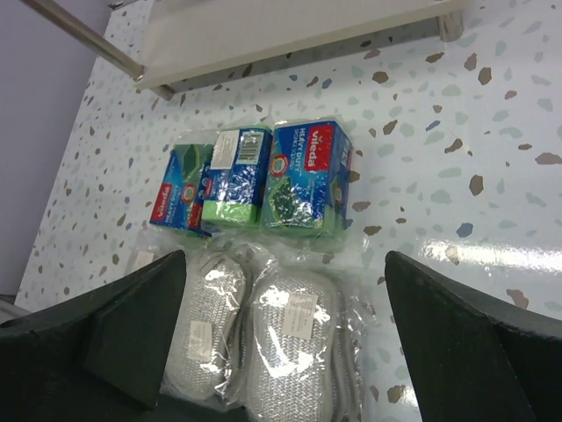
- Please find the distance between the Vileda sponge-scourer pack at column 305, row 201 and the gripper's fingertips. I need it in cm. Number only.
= 19.7
